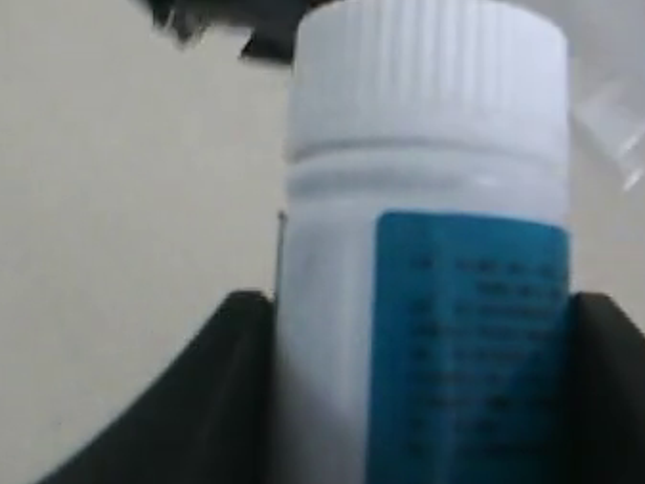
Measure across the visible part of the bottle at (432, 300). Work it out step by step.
True size: about 3.3 cm
Edge pixels: (278, 299), (567, 302)
Size in pixels = sqrt((567 - 278)^2 + (302 - 299)^2) = 289 px
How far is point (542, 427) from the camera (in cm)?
10.0
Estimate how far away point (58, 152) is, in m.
0.384
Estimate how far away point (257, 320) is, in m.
0.107
